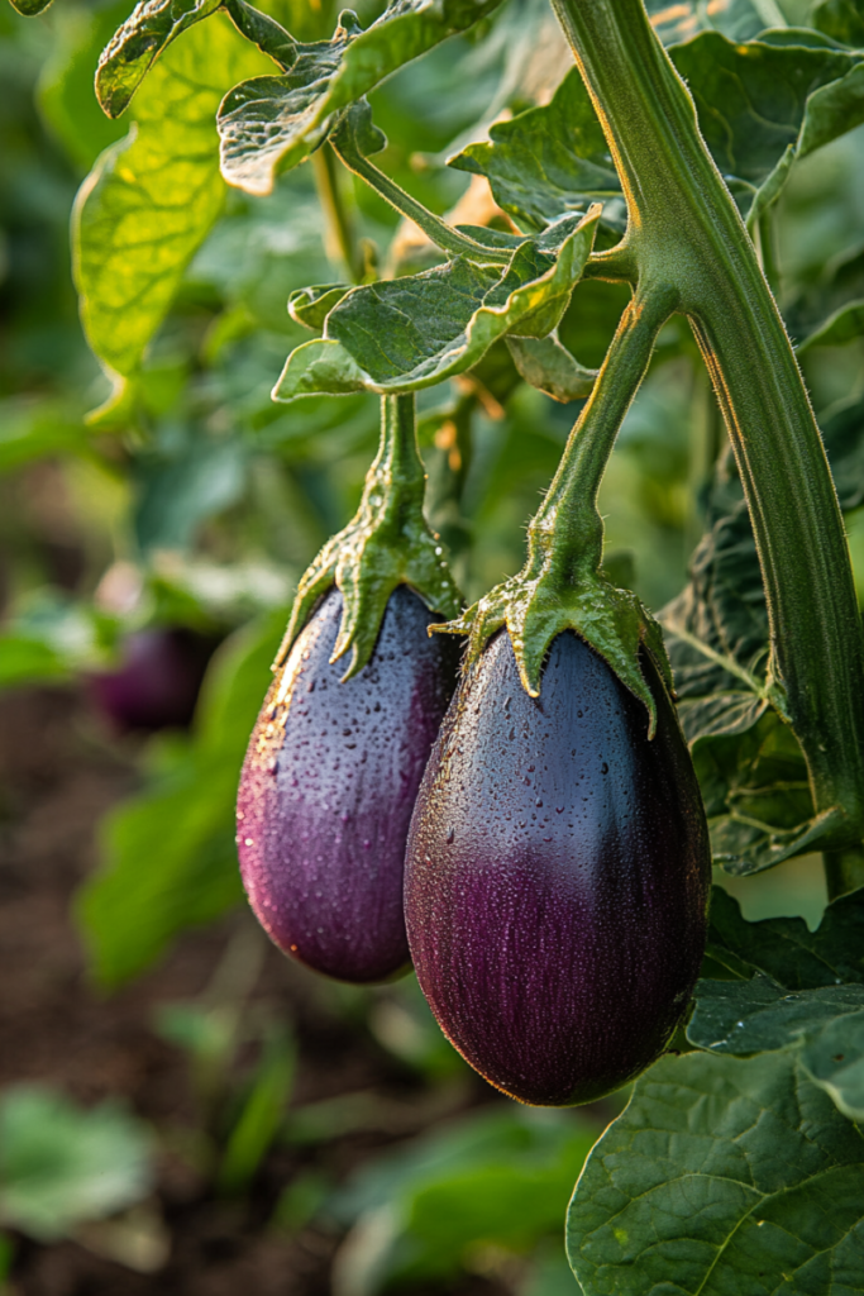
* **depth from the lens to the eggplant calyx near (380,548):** 60 centimetres.
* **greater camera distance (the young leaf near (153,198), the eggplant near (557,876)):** The young leaf.
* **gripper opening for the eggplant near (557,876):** 8 centimetres.
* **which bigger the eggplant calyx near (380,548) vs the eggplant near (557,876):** The eggplant.
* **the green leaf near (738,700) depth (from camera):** 62 centimetres.
